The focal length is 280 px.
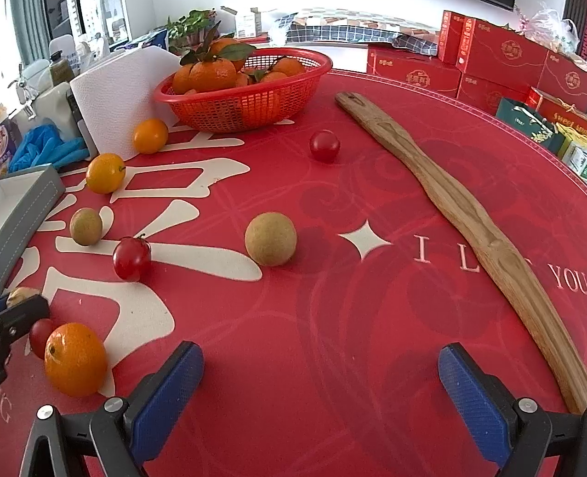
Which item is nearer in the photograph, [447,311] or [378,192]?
[447,311]

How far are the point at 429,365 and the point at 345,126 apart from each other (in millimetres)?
203

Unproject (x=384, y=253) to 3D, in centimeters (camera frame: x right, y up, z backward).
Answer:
(4.7, -0.7, -14.1)

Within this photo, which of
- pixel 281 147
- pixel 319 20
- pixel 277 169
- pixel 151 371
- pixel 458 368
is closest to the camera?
pixel 458 368

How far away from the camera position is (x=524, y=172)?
7.53 inches

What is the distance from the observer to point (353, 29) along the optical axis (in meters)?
1.094

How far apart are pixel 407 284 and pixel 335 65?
1468 millimetres

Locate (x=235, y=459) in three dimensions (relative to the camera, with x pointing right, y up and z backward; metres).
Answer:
(-0.025, -0.083, -0.082)

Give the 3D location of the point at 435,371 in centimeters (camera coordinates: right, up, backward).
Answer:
(5.9, -5.5, -9.8)

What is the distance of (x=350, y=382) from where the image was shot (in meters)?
0.101

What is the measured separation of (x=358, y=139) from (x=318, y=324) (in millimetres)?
159

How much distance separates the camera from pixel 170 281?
0.139m

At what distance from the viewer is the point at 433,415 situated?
86 millimetres

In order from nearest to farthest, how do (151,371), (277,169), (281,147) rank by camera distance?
1. (151,371)
2. (277,169)
3. (281,147)

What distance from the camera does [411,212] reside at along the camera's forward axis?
0.160 meters

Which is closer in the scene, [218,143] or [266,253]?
[266,253]

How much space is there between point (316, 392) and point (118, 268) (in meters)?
0.116

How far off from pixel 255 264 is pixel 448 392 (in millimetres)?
108

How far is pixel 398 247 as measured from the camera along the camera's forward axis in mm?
143

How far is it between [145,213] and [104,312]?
0.075 m

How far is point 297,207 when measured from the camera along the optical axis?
167mm

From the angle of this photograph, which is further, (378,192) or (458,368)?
(378,192)

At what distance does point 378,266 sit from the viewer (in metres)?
0.136
